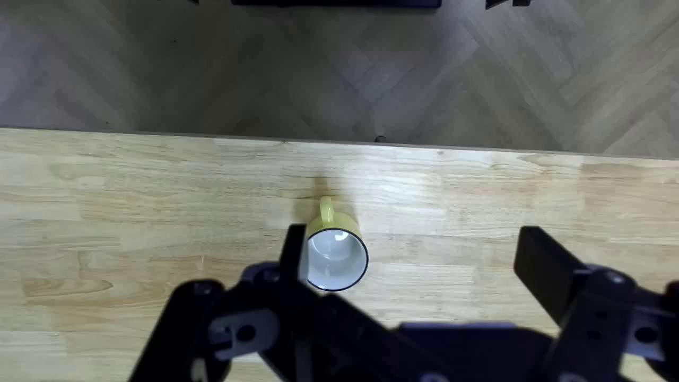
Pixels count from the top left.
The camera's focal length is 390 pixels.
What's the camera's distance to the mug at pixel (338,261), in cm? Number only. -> 61.3
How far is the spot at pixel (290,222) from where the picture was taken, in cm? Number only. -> 60.5
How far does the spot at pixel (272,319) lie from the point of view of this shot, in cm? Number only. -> 10.8
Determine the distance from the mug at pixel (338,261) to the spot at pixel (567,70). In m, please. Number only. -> 1.069
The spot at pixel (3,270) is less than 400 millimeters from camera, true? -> no
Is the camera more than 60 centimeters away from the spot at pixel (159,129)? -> yes
